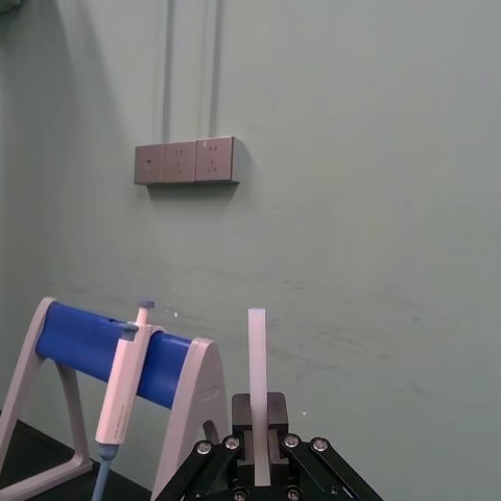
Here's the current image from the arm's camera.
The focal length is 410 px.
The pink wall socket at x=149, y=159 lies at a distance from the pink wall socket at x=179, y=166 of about 3.4 in.
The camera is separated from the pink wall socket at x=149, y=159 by 35.6 in.
